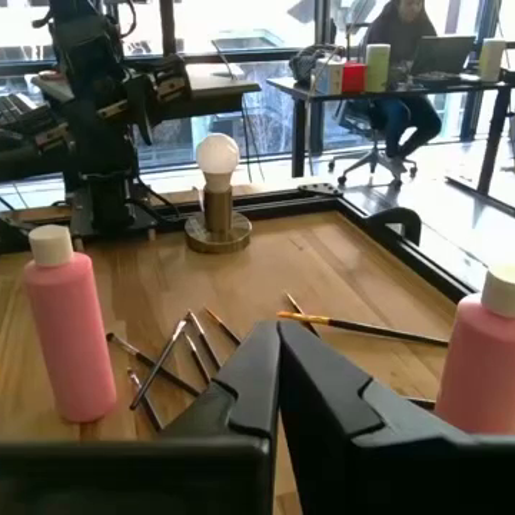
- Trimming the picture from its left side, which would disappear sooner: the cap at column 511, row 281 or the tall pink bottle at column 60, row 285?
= the tall pink bottle
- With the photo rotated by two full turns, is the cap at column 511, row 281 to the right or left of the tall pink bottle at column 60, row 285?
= right
